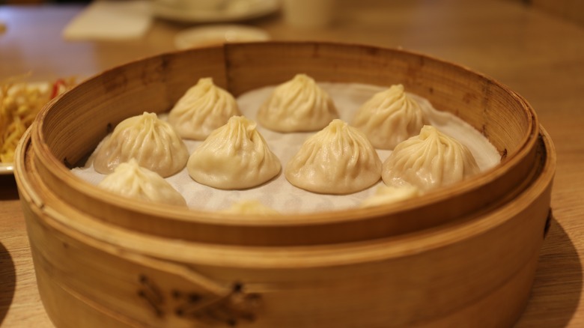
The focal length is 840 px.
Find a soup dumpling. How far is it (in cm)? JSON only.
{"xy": [428, 161], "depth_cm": 44.7}
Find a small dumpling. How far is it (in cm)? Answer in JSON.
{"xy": [335, 161], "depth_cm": 45.5}
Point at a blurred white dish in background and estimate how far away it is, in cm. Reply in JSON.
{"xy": [218, 35], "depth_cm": 78.4}
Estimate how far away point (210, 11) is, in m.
0.859
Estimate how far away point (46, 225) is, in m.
0.365
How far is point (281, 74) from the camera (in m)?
0.558
